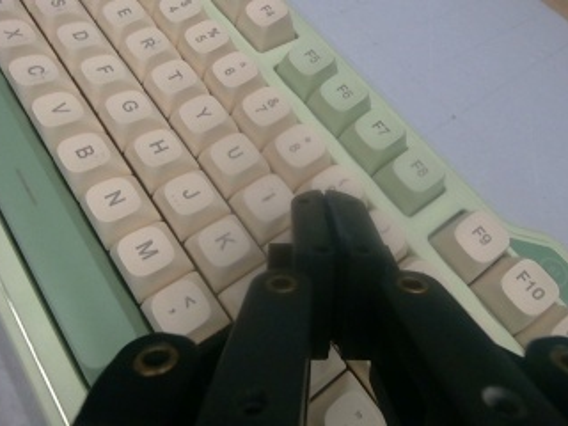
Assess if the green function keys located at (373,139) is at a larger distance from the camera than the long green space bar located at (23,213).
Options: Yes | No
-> Yes
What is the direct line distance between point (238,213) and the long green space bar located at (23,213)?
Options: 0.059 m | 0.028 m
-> 0.059 m
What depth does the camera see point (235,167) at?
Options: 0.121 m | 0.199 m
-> 0.121 m
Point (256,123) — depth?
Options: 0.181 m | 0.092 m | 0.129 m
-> 0.129 m
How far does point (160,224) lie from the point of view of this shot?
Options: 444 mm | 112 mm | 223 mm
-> 112 mm
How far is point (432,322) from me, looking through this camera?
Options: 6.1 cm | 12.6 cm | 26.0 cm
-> 6.1 cm
